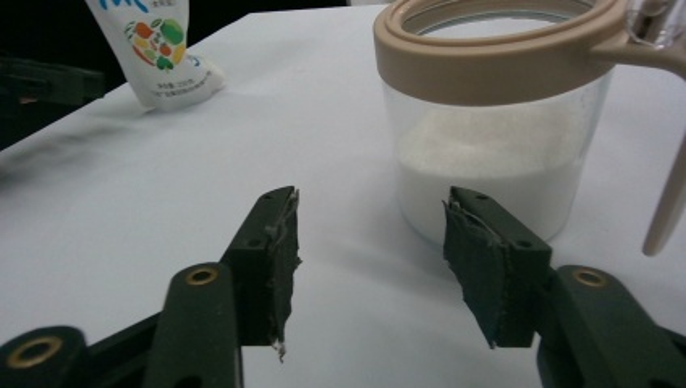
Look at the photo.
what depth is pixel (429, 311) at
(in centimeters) about 14.0cm
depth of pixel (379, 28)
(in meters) about 0.123m
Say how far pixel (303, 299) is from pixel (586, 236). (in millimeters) about 124mm
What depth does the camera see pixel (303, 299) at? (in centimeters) about 15.6cm
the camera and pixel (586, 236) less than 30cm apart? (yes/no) yes
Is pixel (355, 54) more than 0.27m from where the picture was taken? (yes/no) yes
